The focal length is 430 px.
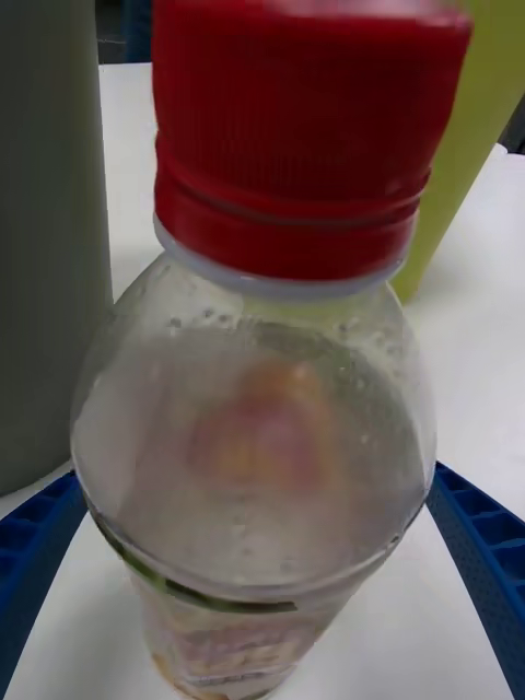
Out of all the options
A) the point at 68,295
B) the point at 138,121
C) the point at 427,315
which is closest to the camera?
the point at 68,295

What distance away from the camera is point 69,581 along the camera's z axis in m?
0.189

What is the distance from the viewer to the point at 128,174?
46.1 cm

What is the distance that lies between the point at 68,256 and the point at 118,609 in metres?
0.149

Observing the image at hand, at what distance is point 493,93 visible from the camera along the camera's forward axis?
0.225 m

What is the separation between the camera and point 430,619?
0.187m

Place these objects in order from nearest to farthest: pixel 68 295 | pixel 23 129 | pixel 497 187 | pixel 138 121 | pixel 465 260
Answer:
pixel 23 129 < pixel 68 295 < pixel 465 260 < pixel 497 187 < pixel 138 121

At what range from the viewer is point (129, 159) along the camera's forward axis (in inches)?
19.35

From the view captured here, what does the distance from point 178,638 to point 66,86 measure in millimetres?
159

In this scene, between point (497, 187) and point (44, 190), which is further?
point (497, 187)

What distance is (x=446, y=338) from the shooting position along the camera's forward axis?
0.321 metres

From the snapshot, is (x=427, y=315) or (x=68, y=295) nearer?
(x=68, y=295)

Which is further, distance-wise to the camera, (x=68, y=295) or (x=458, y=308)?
(x=458, y=308)

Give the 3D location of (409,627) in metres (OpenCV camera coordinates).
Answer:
(0.065, 0.119, 0.185)

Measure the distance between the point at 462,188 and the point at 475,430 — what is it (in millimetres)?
153

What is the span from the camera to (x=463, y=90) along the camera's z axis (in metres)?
0.215

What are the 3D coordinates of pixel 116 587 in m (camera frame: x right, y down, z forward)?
(-0.064, 0.104, 0.189)

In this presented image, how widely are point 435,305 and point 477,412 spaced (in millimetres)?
109

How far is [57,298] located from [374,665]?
0.641 feet

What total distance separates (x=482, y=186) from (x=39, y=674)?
2.002 feet

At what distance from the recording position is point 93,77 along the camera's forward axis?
0.147 metres

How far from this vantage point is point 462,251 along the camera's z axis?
414mm

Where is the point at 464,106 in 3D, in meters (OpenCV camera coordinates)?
(0.106, -0.129, 0.223)
